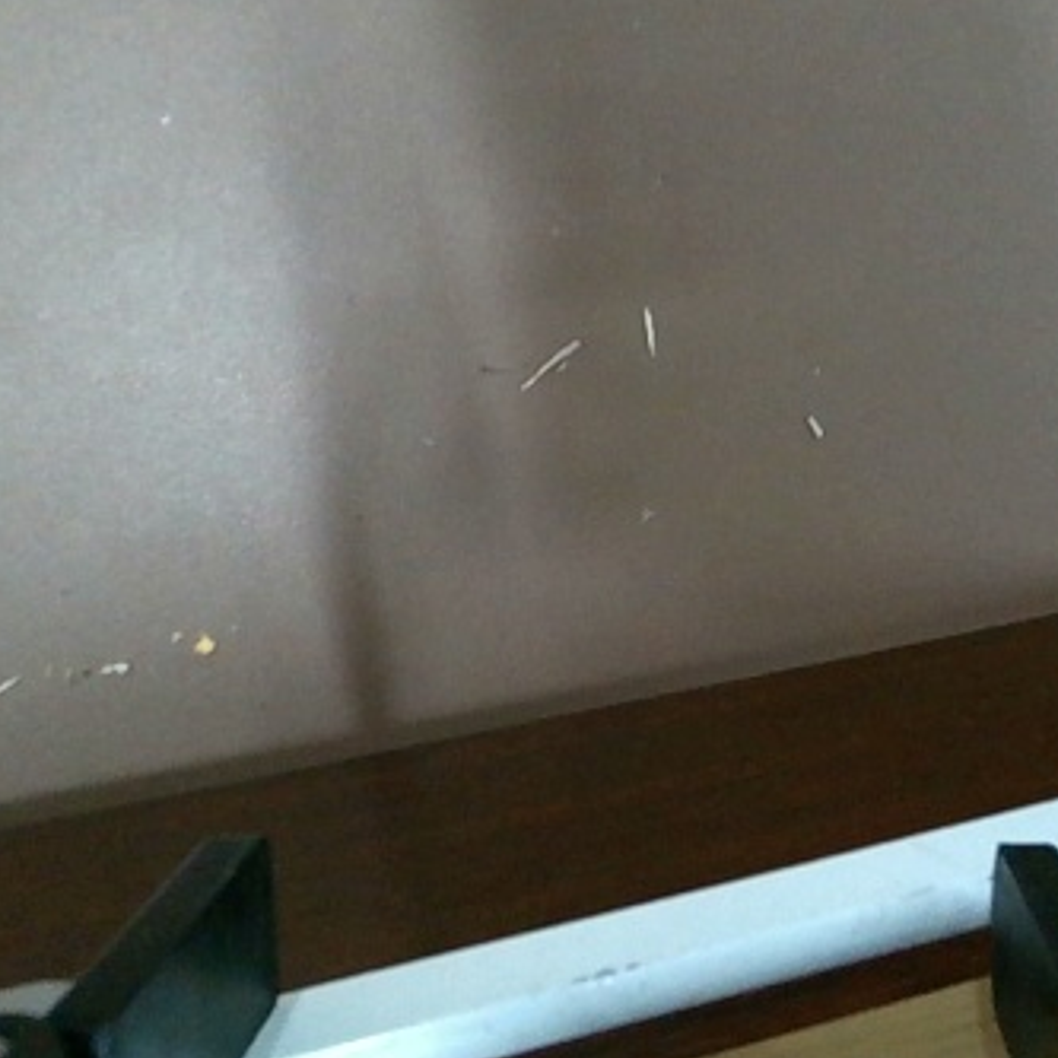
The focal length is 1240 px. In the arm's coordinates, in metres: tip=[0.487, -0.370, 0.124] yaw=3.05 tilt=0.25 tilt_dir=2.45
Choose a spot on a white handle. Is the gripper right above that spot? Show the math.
White handle: at (732, 948)
Where the gripper would land: (631, 876)
Offset right in the picture ≈ 0.011 m
Offset up in the picture ≈ -0.003 m
Picture right, in the arm's axes = (cos(yaw), sin(yaw)) = (cos(3.05), sin(3.05)) = (-0.996, 0.091)
Picture up, in the arm's axes = (-sin(yaw), cos(yaw)) = (-0.091, -0.996)
Move = offset right · picture right + offset up · picture up = 0.011 · (-0.996, 0.091) + (-0.003) · (-0.091, -0.996) = (-0.011, 0.004) m
Target = tip + move = (0.487, -0.370) + (-0.011, 0.004) = (0.476, -0.366) m
Length of the move = √((-0.011)² + 0.004²) = 0.012 m
Lined up (within 0.02 m)? 0.012 < 0.02, so yes
